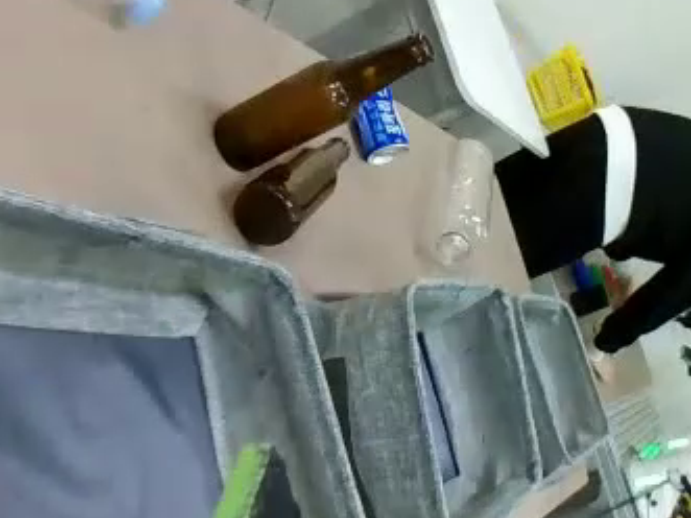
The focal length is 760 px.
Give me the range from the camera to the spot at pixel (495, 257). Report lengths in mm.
1171
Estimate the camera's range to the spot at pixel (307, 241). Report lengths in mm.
700
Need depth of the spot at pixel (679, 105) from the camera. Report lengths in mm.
3621
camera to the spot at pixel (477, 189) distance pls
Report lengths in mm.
1176
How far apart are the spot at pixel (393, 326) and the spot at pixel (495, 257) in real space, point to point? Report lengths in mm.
663
